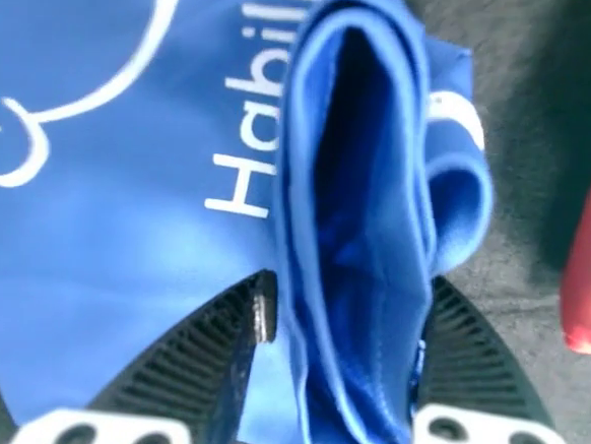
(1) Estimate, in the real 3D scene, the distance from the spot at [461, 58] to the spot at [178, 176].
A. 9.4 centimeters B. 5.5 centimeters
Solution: A
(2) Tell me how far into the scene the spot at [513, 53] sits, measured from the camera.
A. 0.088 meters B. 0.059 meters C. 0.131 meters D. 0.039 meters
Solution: C
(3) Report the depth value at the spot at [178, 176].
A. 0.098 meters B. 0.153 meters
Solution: B
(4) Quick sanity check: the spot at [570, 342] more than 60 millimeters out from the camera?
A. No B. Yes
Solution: B
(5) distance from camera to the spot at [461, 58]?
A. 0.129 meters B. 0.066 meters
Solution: A
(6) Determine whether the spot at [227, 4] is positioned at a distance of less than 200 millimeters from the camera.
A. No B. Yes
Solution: B
